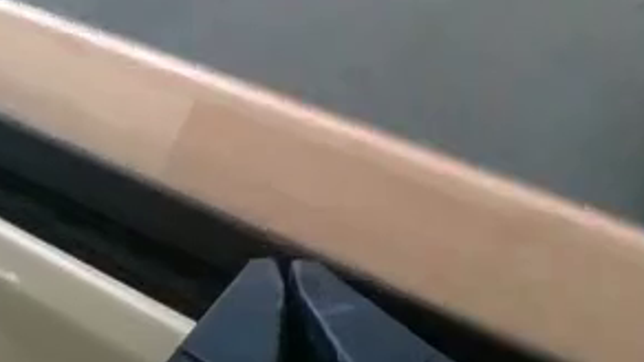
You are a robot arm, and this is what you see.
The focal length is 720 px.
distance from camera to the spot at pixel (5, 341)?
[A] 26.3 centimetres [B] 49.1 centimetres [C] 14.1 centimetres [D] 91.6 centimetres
C
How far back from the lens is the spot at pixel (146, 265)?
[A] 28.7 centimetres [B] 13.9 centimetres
B
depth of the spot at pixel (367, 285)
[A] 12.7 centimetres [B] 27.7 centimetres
A
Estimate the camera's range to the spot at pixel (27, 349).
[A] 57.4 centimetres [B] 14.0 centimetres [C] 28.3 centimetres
B
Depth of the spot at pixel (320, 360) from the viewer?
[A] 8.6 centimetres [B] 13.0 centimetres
A
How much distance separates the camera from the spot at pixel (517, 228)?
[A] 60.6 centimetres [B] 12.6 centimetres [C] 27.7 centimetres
B
